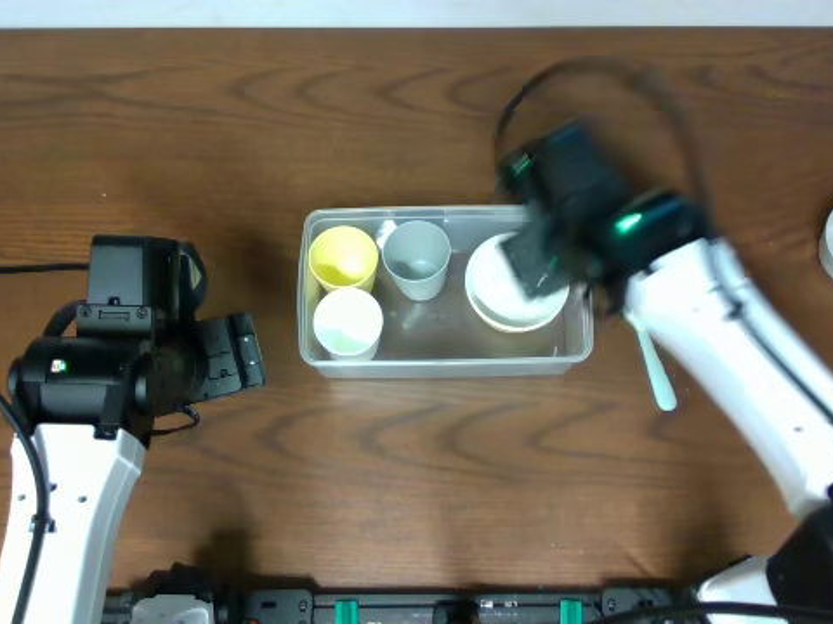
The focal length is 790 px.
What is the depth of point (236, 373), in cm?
64.7
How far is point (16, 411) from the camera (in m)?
0.456
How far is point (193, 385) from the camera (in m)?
0.614
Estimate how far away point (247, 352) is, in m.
0.668
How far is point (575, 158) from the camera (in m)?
0.579
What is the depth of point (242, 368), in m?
0.668
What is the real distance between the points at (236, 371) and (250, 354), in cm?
2.5
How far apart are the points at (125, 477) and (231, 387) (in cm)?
18.5
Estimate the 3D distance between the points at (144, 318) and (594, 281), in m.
0.308
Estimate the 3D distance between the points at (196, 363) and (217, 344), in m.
0.035
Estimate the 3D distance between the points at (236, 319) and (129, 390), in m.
0.214
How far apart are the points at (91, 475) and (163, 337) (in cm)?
17.1
